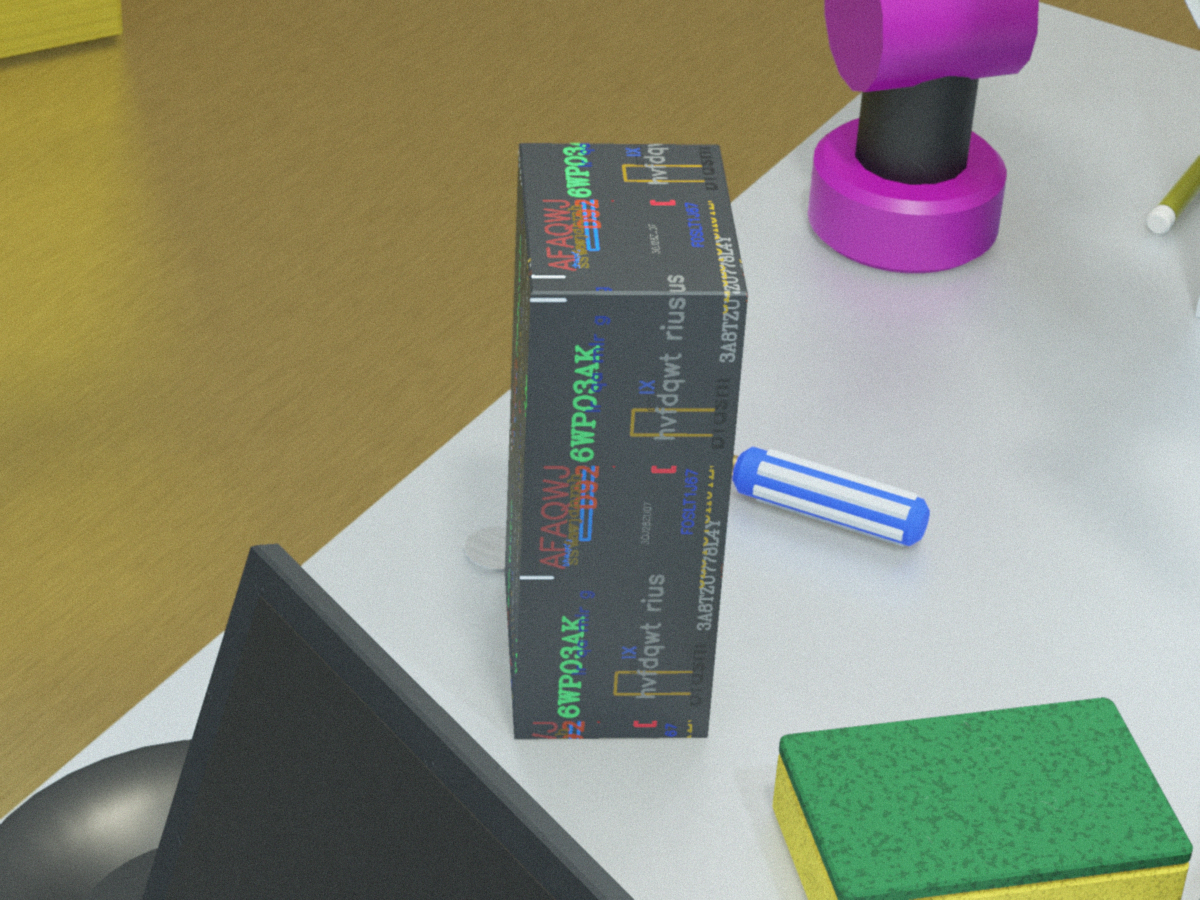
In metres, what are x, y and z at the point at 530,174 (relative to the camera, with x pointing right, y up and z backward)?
(-0.022, 0.086, -0.885)

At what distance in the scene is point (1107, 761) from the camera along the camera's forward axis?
35.17 inches

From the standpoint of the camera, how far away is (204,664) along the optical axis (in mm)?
959

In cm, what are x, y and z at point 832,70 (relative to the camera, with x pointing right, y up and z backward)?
(25.0, 40.8, -304.4)

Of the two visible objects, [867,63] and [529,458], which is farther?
[867,63]

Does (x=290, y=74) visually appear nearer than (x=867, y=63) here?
No

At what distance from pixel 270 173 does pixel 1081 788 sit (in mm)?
2029

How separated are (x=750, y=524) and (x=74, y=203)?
1829 mm

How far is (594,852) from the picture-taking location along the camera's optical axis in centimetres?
89.4

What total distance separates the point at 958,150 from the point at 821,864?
40.3cm

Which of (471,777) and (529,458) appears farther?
(529,458)

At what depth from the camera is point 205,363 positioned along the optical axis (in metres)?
2.544

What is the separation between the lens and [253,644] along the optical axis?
0.662 meters

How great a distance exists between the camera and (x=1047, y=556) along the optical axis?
1.028m

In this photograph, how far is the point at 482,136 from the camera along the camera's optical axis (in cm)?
289.5

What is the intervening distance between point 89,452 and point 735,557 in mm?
1491

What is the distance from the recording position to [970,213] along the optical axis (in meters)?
1.166

